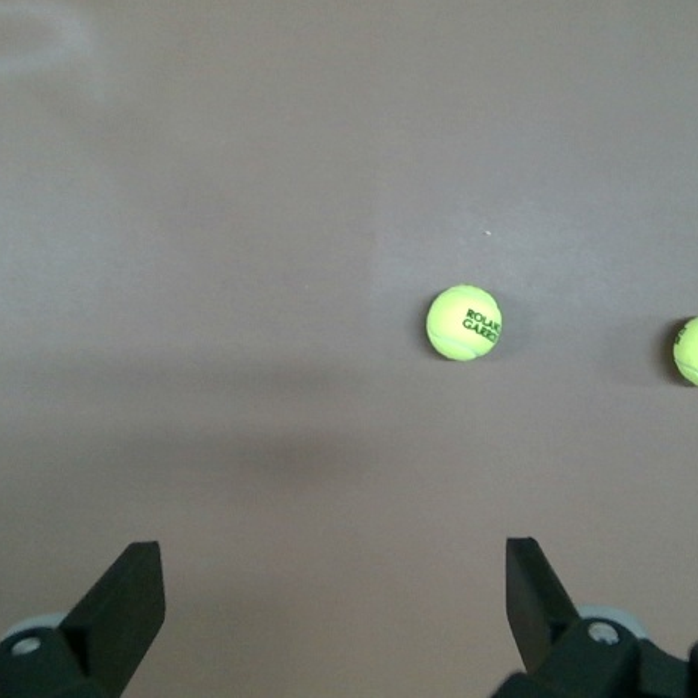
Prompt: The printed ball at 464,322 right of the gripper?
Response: Yes.

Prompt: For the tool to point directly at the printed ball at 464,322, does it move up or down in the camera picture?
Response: Up.

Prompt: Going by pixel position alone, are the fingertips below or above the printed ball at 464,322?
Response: Below.

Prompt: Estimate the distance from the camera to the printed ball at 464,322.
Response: 509 mm.

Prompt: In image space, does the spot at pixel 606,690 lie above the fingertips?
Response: No.

